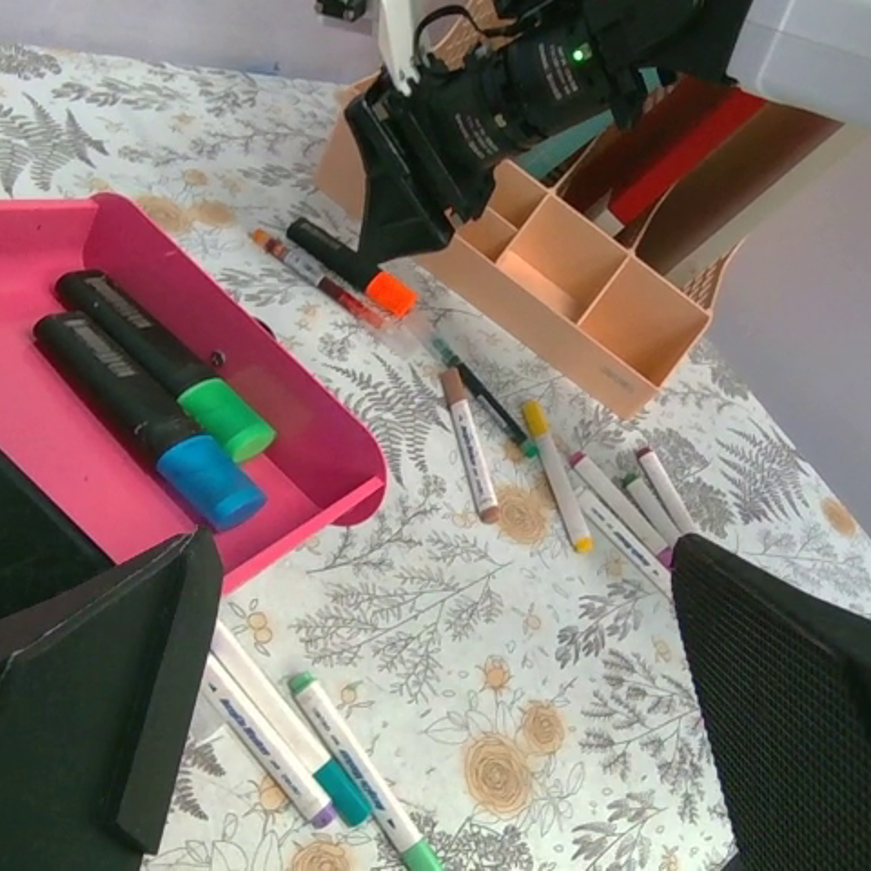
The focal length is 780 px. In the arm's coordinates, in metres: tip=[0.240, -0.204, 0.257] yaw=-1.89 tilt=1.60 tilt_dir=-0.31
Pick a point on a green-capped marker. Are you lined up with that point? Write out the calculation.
Green-capped marker: pixel (93, 294)
Spot straight below the gripper: (166, 853)
Offset right in the image ~ -0.094 m
Offset up in the image ~ 0.165 m
Image right, in the arm's axes = (cos(yaw), sin(yaw)) = (cos(-1.89), sin(-1.89)) = (-0.314, -0.949)
Image up, in the arm's axes = (-sin(yaw), cos(yaw)) = (0.949, -0.314)
Move = offset right * image right + offset up * image up = -0.094 * (-0.314, -0.949) + 0.165 * (0.949, -0.314) = (0.186, 0.037) m
Goal = tip + move = (0.240, -0.204) + (0.186, 0.037) = (0.426, -0.167) m
Distance to move = sqrt(0.186**2 + 0.037**2) = 0.190 m
Lined up (within 0.02 m)? 0.190 >= 0.02, so no
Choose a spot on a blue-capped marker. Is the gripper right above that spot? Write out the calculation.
Blue-capped marker: pixel (109, 376)
Spot straight below the gripper: (166, 853)
Offset right in the image ~ -0.077 m
Offset up in the image ~ 0.120 m
Image right, in the arm's axes = (cos(yaw), sin(yaw)) = (cos(-1.89), sin(-1.89)) = (-0.314, -0.949)
Image up, in the arm's axes = (-sin(yaw), cos(yaw)) = (0.949, -0.314)
Move = offset right * image right + offset up * image up = -0.077 * (-0.314, -0.949) + 0.120 * (0.949, -0.314) = (0.138, 0.035) m
Goal = tip + move = (0.240, -0.204) + (0.138, 0.035) = (0.378, -0.169) m
Distance to move = sqrt(0.138**2 + 0.035**2) = 0.142 m
Lined up (within 0.02 m)? 0.142 >= 0.02, so no
